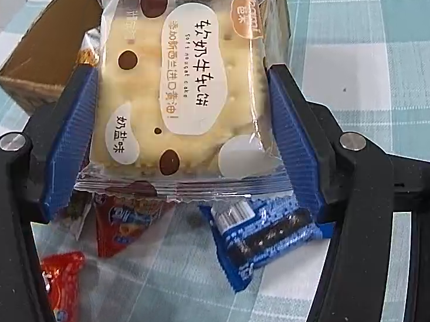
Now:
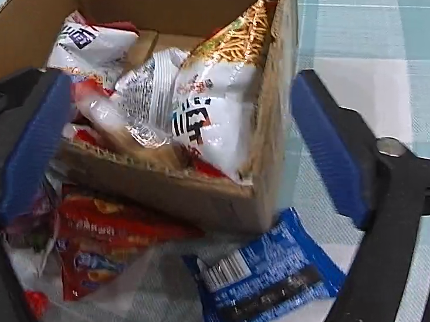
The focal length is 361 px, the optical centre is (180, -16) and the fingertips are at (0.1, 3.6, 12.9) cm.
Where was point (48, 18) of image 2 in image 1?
[75, 28]
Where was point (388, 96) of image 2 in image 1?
[369, 73]
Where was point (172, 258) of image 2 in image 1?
[190, 208]
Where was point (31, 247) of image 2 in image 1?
[70, 217]
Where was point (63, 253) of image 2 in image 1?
[100, 207]
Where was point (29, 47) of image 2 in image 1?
[58, 56]
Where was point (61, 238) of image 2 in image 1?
[99, 194]
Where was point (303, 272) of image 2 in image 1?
[298, 213]
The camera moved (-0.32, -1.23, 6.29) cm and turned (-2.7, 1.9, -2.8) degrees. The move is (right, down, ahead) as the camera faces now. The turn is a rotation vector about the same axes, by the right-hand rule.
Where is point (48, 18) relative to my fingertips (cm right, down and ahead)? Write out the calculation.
Same point in image 1: (75, 28)
Lens distortion: too large to triangulate
Depth ≈ 31.2 cm
Right of the camera ≈ -12.1 cm
Down from the camera ≈ 3.1 cm
From the fingertips = (right, down, depth) − fingertips = (-12.1, 3.1, 31.2) − (0.1, 3.6, 12.9) = (-12.2, -0.5, 18.3) cm
Would closing now pinch that exact spot? no
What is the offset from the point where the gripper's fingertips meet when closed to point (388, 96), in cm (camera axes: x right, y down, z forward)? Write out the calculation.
Same point in image 1: (369, 73)
Lens distortion: too large to triangulate
Depth ≈ 24.5 cm
Right of the camera ≈ 16.7 cm
Down from the camera ≈ 9.1 cm
From the fingertips = (right, down, depth) − fingertips = (16.7, 9.1, 24.5) − (0.1, 3.6, 12.9) = (16.6, 5.5, 11.6) cm
Would closing now pinch that exact spot? no
